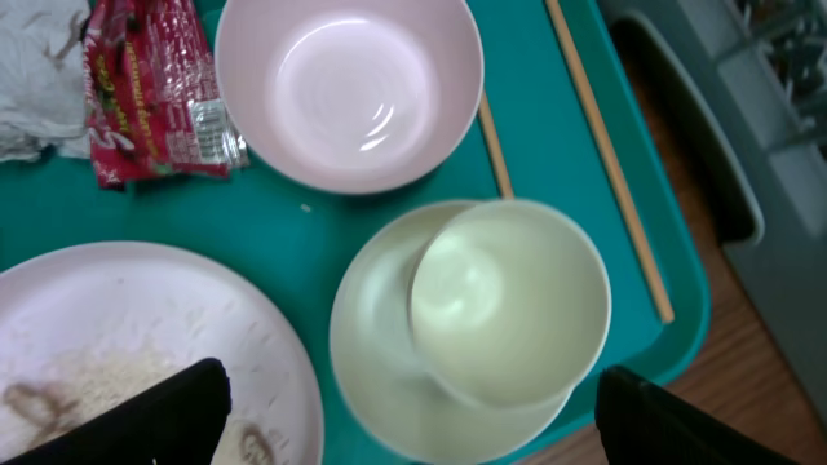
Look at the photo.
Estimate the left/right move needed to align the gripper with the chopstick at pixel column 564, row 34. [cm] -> right 8.9
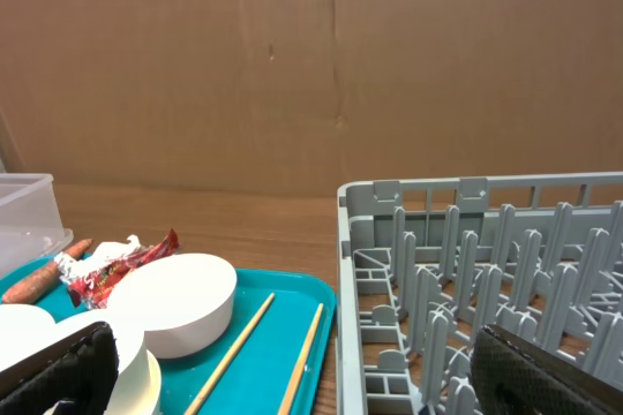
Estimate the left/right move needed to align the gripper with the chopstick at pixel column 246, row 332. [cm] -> left 4.6
